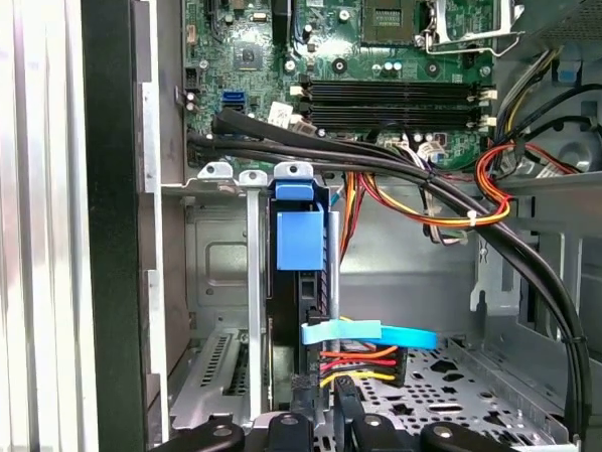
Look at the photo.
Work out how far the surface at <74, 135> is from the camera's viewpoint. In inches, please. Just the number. 12.7
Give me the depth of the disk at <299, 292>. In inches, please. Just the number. 7.2
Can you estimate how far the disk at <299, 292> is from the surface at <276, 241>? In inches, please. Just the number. 1.0
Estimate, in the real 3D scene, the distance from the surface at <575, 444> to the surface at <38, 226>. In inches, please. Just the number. 15.3
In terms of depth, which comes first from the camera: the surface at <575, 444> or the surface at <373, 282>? surface at <575, 444>
